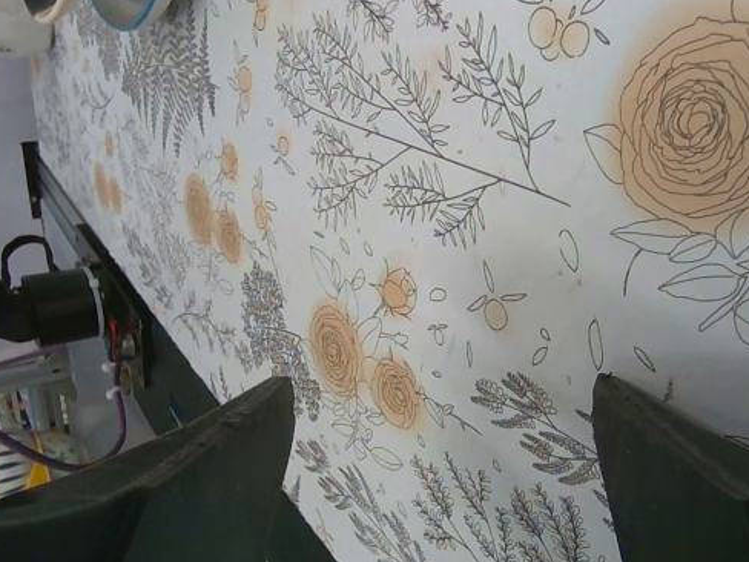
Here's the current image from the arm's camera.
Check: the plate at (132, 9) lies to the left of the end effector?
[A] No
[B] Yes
B
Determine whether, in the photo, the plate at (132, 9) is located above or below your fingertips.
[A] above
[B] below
A
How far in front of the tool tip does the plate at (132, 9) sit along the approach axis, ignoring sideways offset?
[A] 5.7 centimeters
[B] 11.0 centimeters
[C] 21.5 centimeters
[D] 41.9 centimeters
C
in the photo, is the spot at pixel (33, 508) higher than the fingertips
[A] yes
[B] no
B
